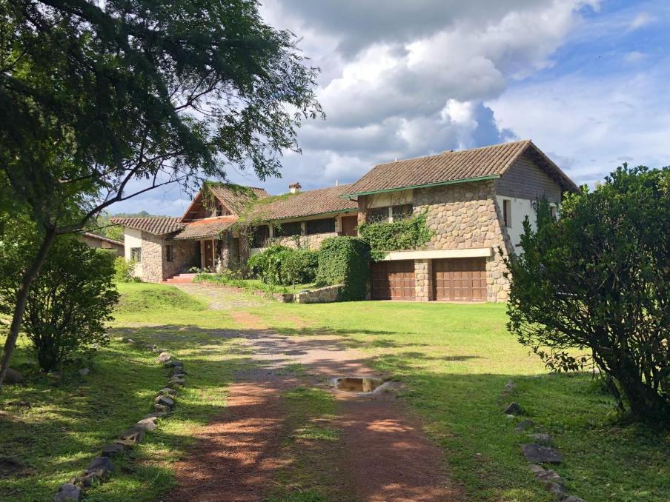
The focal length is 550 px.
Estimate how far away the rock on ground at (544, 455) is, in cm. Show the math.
Endpoints: (522, 452), (561, 454)
Physical size ≈ 37.0 cm
Apparent size = √((561 - 522)² + (454 - 452)²) = 39 px
Distance from the camera = focal length × physical size / apparent size = 550 × 37.0 / 39 = 521.8 cm
